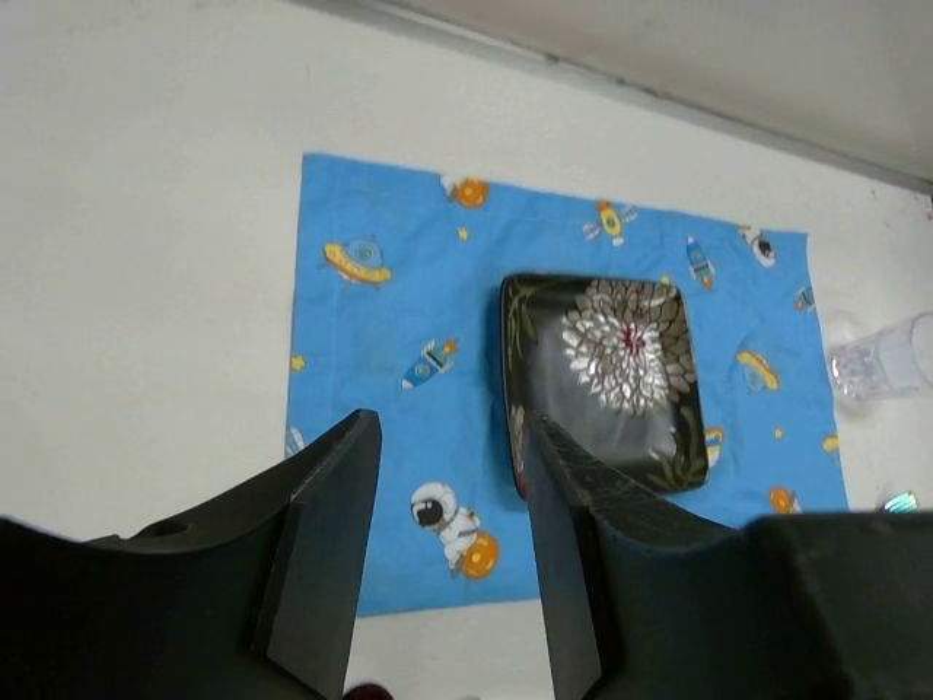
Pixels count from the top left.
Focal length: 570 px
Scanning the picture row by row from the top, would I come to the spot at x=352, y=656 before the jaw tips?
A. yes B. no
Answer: B
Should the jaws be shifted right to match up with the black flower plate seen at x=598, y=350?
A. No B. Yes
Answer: B
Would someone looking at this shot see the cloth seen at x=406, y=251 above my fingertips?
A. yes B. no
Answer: A
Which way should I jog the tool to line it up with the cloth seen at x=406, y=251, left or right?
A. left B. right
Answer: A
